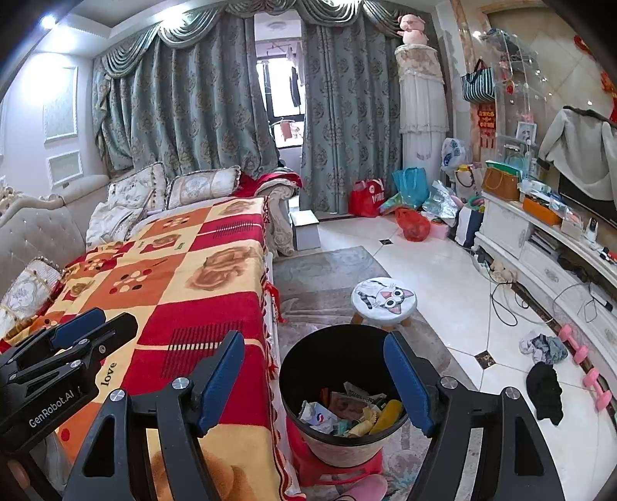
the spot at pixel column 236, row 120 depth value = 1.67 m.
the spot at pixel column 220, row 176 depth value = 1.65 m.
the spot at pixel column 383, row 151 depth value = 2.12 m.
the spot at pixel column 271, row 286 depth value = 0.85 m.
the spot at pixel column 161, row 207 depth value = 1.68 m.
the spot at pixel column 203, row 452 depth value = 0.20 m.
